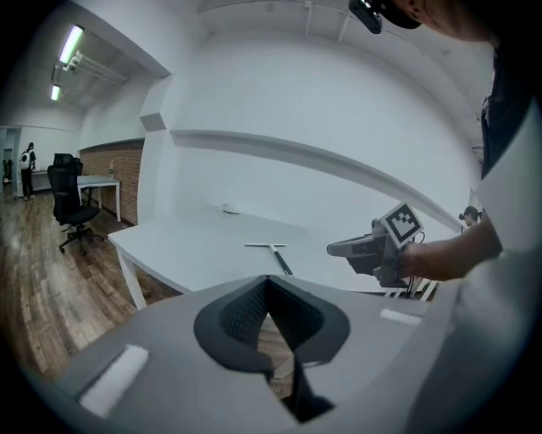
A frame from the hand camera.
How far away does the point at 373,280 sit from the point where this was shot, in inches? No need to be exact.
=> 52 in
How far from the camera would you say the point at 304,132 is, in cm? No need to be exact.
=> 95 cm
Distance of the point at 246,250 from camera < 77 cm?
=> Yes
